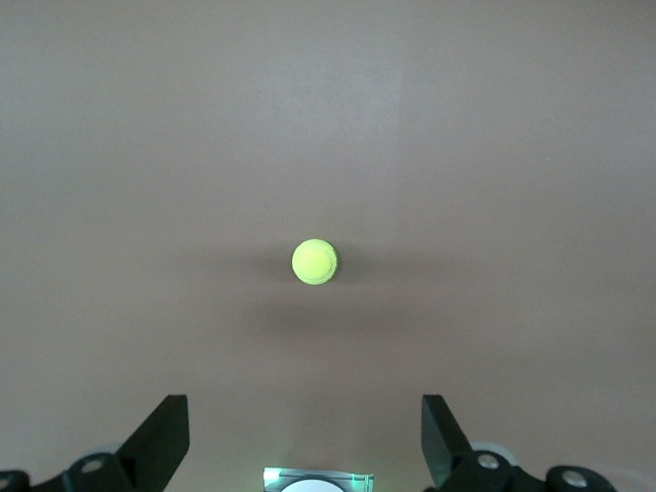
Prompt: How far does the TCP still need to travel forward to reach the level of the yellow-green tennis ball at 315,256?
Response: 40.1 cm or so.

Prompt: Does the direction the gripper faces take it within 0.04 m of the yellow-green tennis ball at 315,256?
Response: yes

